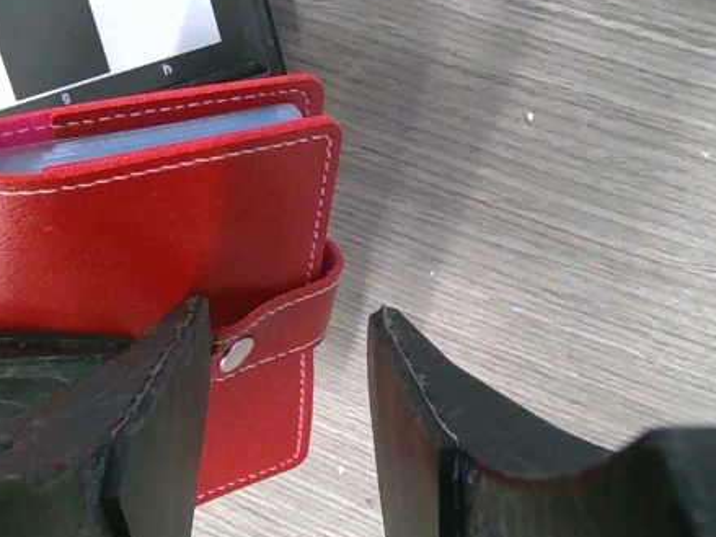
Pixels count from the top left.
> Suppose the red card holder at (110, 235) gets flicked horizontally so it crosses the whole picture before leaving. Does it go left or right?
right
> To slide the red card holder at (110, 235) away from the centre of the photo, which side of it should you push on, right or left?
right
